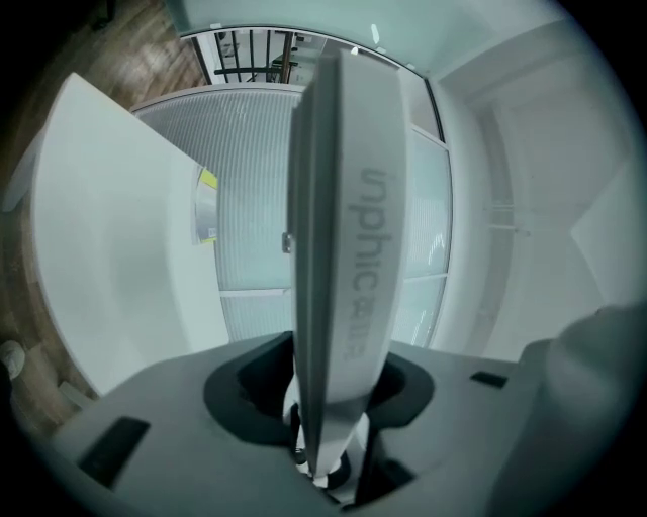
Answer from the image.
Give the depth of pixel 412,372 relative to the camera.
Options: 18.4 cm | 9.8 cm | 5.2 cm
5.2 cm
